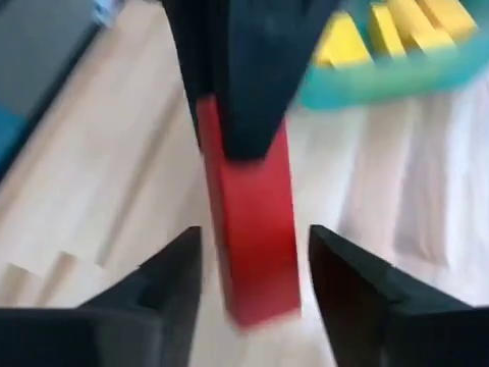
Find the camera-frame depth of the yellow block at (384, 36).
Somewhere near 31.8 cm.

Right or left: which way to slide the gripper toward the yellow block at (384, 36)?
Hmm, right.

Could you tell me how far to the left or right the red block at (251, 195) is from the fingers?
0.2 cm left, roughly.

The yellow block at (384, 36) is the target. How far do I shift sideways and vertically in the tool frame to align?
The gripper should go 14.8 cm right and 8.0 cm up.

